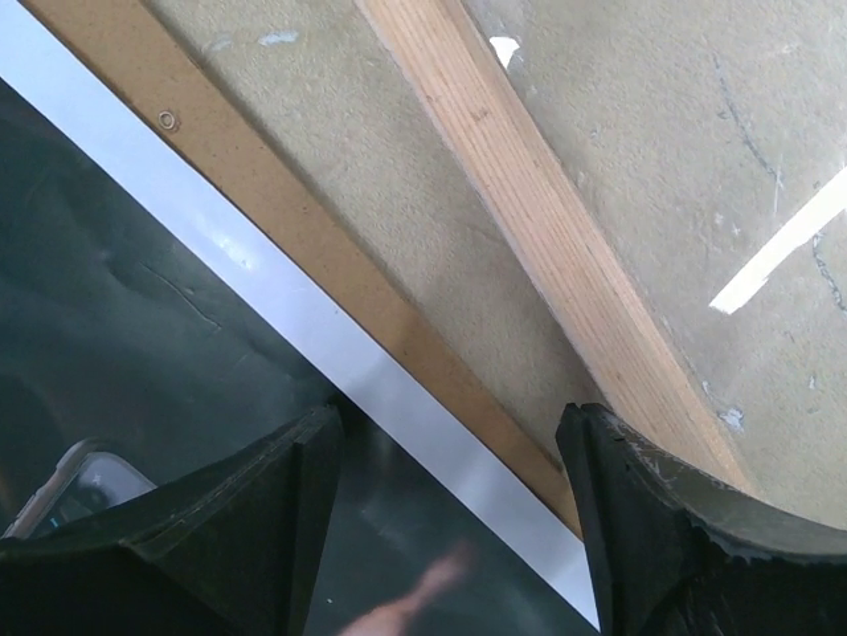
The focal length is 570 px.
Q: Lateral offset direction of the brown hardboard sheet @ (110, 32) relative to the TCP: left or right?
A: left
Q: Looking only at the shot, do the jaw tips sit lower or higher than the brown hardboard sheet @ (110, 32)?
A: lower
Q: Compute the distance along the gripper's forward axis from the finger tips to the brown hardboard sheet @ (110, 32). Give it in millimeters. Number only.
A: 57
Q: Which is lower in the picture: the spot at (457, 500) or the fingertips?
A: the spot at (457, 500)
